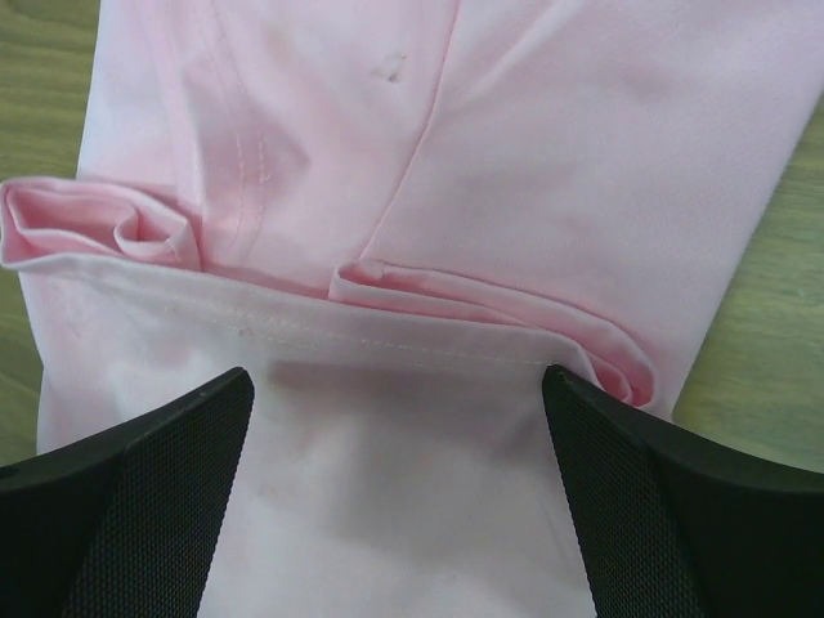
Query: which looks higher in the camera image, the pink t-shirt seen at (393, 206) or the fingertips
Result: the pink t-shirt seen at (393, 206)
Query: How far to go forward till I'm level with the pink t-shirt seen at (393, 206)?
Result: roughly 4.5 cm
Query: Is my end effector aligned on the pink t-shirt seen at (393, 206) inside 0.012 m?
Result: no
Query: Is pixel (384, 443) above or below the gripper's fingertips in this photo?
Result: below
